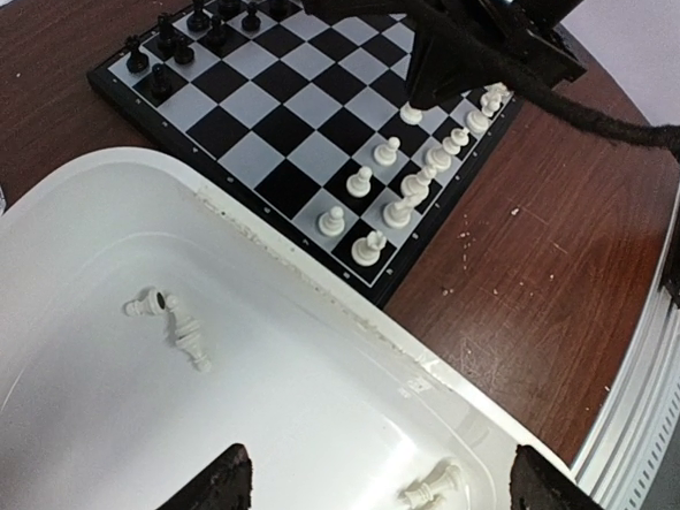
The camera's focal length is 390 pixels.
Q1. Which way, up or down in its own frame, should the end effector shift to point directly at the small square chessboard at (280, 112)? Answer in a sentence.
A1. To aim directly at the small square chessboard at (280, 112), the end effector must shift, in its own frame, up.

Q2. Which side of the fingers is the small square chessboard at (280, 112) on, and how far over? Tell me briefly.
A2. Should be 7.2 cm left.

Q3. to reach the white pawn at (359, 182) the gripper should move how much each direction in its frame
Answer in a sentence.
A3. The white pawn at (359, 182) is 1.6 cm left, 3.6 cm up and 18.3 cm forward.

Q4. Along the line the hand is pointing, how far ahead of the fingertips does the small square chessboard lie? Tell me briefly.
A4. About 20.9 cm, forward only.

